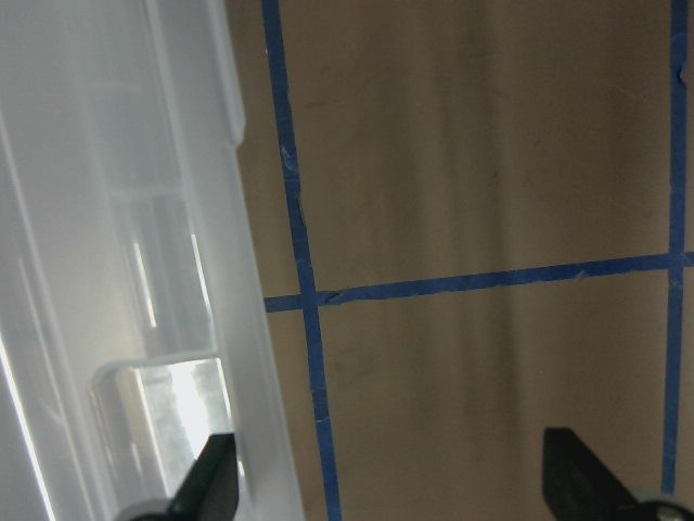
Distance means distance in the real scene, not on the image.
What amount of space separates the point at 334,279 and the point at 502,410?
0.484 feet

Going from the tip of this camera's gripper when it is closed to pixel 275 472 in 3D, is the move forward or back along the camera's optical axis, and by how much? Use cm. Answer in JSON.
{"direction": "forward", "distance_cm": 5.9}

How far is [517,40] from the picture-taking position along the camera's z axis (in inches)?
11.70

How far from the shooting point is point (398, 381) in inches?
13.40

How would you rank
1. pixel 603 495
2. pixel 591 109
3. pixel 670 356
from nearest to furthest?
pixel 603 495
pixel 591 109
pixel 670 356

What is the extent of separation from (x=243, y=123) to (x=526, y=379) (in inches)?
9.78

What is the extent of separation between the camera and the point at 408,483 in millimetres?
357

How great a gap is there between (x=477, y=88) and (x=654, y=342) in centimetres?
20.6

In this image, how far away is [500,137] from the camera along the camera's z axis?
309 millimetres

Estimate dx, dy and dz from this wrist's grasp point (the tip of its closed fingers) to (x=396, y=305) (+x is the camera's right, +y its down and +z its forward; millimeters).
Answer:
(19, -28, 169)

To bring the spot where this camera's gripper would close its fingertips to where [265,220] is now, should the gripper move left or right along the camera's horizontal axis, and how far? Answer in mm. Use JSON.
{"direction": "left", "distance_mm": 65}

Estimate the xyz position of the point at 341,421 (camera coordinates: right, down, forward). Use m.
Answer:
(-0.006, 0.110, 0.346)

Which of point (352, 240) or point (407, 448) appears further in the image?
point (407, 448)

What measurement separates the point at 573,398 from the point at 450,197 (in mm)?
164

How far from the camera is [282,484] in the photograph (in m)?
0.214

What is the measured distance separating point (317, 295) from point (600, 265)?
184 millimetres

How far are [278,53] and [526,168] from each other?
0.166m

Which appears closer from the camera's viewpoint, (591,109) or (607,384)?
(591,109)

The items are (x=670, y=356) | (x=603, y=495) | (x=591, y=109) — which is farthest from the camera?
(x=670, y=356)

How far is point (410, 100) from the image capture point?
0.303m

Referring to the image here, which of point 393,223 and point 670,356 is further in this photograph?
point 670,356

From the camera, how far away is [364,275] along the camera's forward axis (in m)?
0.325

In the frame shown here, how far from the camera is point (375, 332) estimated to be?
333 mm

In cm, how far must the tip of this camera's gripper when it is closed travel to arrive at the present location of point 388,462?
21.1

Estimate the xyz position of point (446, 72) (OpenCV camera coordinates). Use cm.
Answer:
(5.8, -11.2, 30.0)

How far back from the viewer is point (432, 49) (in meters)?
0.297

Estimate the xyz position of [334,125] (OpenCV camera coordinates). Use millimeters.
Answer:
(-9, -82, 305)
